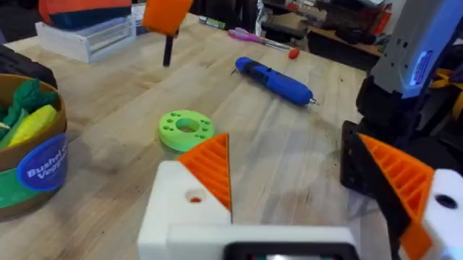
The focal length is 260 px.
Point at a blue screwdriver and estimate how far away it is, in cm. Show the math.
Location: (283, 85)
Endpoints: (236, 62), (317, 102)
Size in the image = √((317 - 236)² + (102 - 62)²) = 90 px
Real size ≈ 21.6 cm
Depth = focal length · real size / size in the image = 260 · 21.6 / 90 = 62.4 cm
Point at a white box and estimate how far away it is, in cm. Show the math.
Location: (85, 44)
Endpoints: (85, 28), (87, 62)
Size in the image = √((87 - 85)² + (62 - 28)²) = 34 px
Real size ≈ 7.1 cm
Depth = focal length · real size / size in the image = 260 · 7.1 / 34 = 54.3 cm
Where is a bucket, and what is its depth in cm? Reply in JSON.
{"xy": [34, 159], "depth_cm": 24.2}
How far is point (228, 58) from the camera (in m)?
0.715
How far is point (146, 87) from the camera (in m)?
0.518
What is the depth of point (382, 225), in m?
0.366
